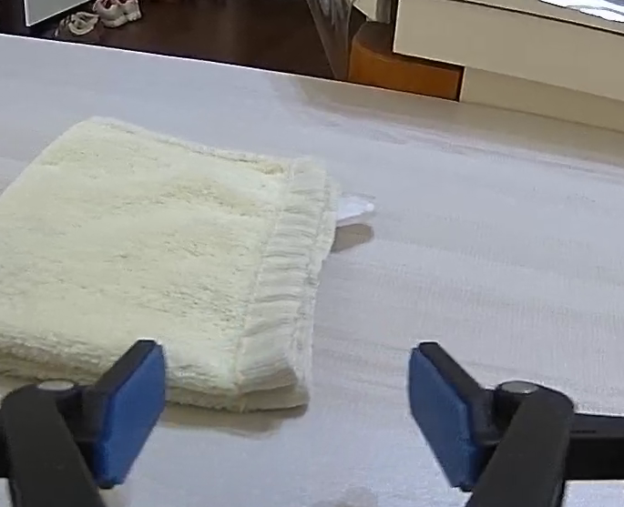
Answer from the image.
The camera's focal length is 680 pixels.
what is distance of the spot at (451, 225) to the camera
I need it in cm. 29.8 cm
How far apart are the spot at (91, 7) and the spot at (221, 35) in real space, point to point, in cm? 53.0 cm
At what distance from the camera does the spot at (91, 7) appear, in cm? 240.5 cm
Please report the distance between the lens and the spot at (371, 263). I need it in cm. 27.1 cm
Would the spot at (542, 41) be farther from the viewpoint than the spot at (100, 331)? yes
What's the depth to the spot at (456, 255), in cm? 28.0 cm
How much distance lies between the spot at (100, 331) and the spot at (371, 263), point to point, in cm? 11.4 cm
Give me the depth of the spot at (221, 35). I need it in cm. 246.0 cm
